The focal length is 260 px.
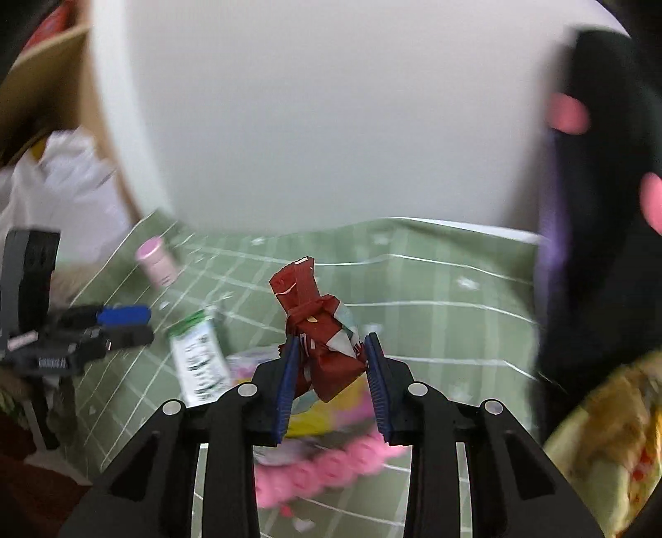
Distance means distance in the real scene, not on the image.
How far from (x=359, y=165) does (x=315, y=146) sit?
51 mm

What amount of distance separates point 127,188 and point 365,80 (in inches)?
15.90

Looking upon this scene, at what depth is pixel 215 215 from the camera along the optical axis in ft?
1.21

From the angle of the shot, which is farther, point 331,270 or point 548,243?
point 331,270

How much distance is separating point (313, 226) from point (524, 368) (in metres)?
0.28

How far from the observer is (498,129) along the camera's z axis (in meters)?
0.16

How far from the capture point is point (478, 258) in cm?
21.8

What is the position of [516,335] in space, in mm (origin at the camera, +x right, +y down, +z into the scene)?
(154, 48, 169)

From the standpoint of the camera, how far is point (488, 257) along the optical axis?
21.1 centimetres

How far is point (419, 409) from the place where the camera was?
68mm

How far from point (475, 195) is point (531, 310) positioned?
124 millimetres

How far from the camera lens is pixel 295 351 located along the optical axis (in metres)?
0.10

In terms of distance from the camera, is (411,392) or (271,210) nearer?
(411,392)

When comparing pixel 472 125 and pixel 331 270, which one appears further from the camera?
pixel 331 270

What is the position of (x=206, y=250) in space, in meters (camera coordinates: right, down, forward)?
(-0.203, -0.045, 0.379)

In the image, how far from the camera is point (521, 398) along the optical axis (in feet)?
0.47

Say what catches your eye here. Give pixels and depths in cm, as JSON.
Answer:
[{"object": "crumpled red wrapper", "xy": [319, 331], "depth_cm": 11.3}, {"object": "green checked cloth", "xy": [435, 289], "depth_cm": 21.4}]

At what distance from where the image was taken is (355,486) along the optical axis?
152 millimetres
